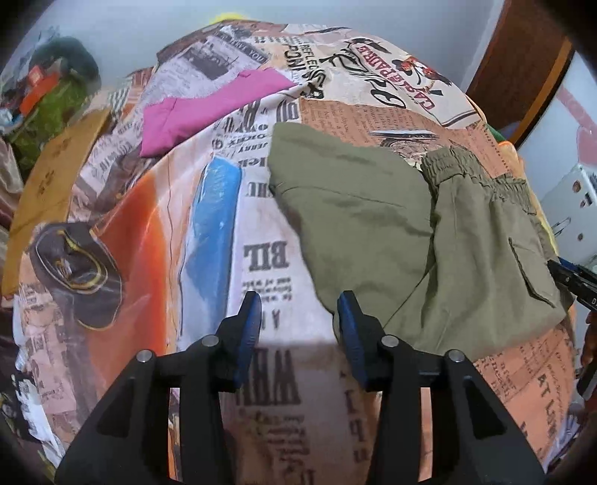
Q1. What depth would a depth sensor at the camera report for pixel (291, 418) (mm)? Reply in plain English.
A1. 85 millimeters, roughly.

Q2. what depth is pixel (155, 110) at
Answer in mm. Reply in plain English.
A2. 310 millimeters or so.

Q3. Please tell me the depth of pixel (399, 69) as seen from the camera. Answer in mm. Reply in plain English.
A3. It's 384 millimeters away.

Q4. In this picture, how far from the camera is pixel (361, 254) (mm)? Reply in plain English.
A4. 133 millimeters from the camera.

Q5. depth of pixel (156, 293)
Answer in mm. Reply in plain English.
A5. 170 millimeters from the camera.

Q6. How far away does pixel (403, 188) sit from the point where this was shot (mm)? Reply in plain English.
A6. Roughly 165 millimeters from the viewpoint.

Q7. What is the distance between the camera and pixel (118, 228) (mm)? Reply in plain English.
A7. Estimated at 167 millimeters.

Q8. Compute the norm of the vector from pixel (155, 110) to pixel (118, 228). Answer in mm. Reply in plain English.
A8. It's about 284 millimeters.

